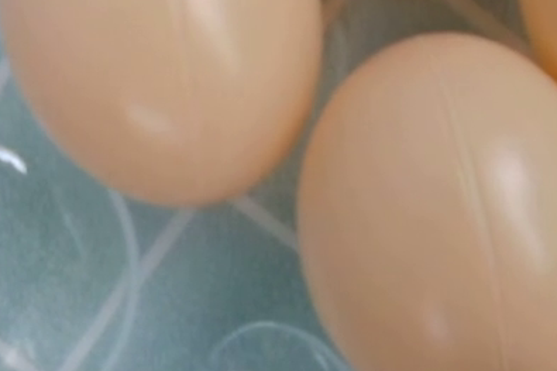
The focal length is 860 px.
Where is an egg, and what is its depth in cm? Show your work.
Location: (168, 74)
Endpoints: (19, 83), (316, 83)
Span in the image = 316 - 19 = 297 px
True span ≈ 4.1 cm
Distance = focal length × true span / span in the image = 860 × 4.1 / 297 = 11.9 cm
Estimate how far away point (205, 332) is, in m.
0.16
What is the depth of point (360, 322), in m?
0.12
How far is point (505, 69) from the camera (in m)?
0.12
